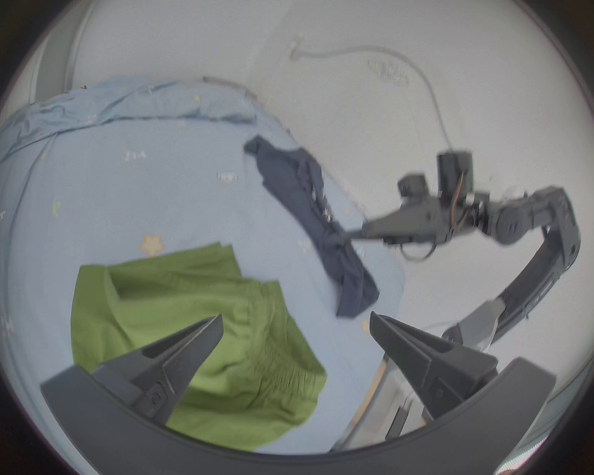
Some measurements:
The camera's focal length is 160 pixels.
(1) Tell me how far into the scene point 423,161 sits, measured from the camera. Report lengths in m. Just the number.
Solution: 0.491
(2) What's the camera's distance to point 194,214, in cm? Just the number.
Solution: 26.0
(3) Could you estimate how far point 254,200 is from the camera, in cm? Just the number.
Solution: 36.8
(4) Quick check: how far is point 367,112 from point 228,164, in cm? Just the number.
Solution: 63.7
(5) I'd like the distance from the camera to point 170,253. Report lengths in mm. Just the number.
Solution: 201
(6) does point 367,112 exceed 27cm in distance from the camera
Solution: yes
